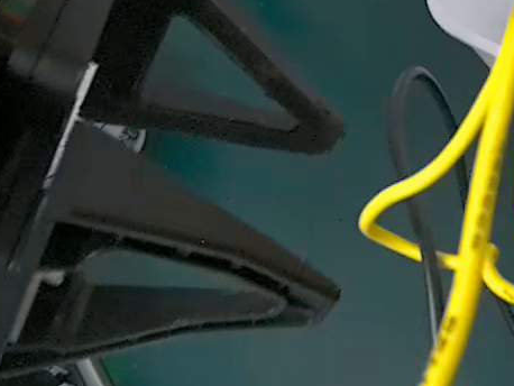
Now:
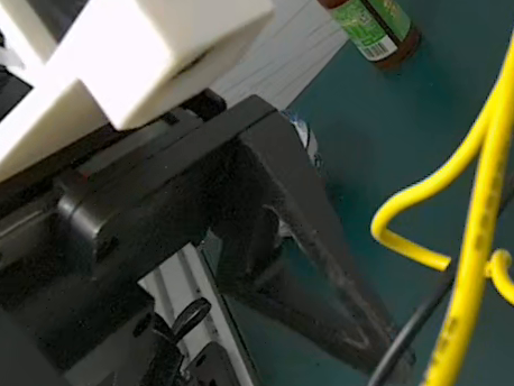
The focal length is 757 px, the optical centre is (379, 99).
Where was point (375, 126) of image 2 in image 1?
[204, 50]
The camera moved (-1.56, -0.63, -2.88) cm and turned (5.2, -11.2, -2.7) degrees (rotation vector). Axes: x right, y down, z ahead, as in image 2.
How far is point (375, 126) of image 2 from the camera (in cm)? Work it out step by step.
Match in image 1: (204, 50)
Lens distortion: small
With the camera's turn undone = (204, 50) rotated by (-5.2, 11.2, 2.7) degrees = (356, 115)
Parallax in x = 356 - 375 = -19 px
Pixels from centre = 356 - 379 = -23 px
Depth = (focal length * move right - pixels from centre * move ahead) / parallax = (757 * (-1.56) - (-23) * (-2.88)) / (-19) = (-1180.92 - 66.24) / (-19) = -1247.16 / (-19) = 65.6 cm
